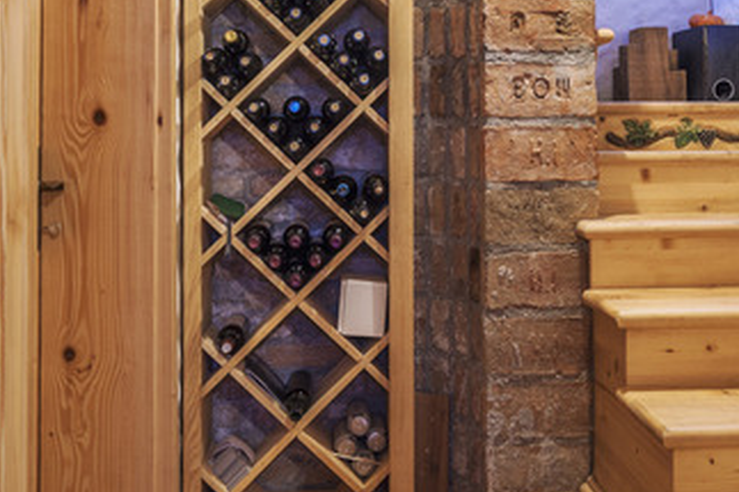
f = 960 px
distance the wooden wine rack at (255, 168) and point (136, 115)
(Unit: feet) 1.5 ft
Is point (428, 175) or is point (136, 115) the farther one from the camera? point (428, 175)
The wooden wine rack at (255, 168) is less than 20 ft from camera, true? yep
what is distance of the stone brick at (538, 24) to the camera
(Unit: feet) 7.3 ft
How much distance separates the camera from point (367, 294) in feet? 7.7 ft
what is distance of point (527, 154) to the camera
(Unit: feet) 7.2 ft
